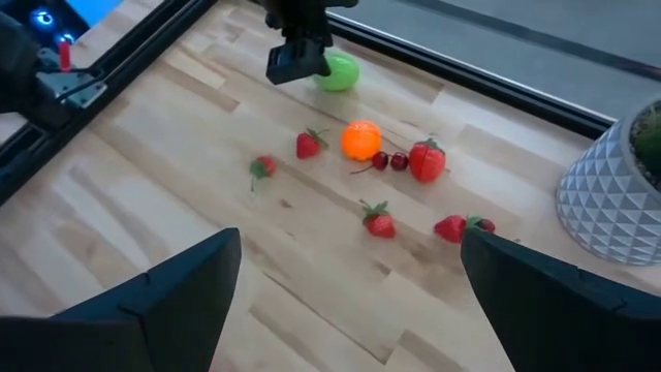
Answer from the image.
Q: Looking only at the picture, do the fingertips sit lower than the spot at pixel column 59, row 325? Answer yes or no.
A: no
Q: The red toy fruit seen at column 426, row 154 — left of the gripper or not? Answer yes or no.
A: no
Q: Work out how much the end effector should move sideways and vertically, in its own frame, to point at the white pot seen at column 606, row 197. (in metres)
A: right: 0.24 metres, then down: 0.06 metres
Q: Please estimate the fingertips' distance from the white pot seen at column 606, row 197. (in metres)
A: approx. 0.31 metres
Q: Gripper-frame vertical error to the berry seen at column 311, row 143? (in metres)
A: down: 0.05 metres
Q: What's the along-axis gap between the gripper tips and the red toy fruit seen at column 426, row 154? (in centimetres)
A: approx. 29 centimetres
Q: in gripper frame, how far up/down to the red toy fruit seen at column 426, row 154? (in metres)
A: down: 0.05 metres
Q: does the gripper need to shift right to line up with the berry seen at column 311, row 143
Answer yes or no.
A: no
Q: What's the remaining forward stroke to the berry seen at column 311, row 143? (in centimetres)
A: approx. 33 centimetres
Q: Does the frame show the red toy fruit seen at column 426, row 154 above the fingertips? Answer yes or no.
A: yes
